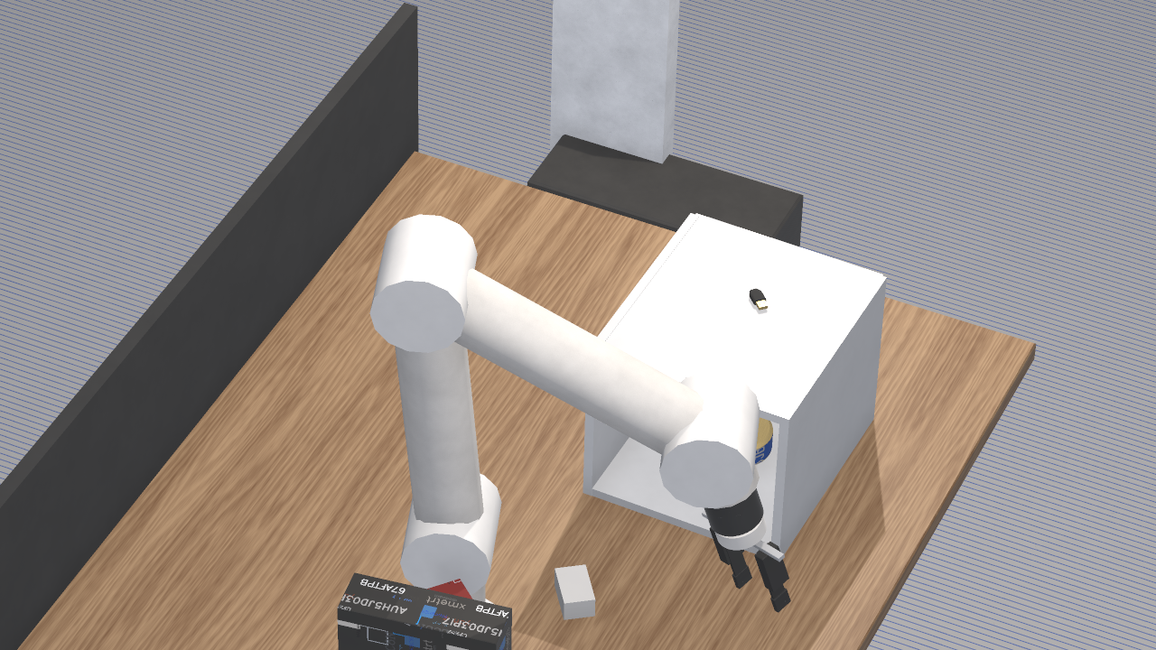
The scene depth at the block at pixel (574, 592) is 497 centimetres.
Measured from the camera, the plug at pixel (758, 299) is 505 centimetres away.
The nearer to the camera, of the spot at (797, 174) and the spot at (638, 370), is the spot at (638, 370).
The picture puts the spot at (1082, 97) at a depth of 728 centimetres.
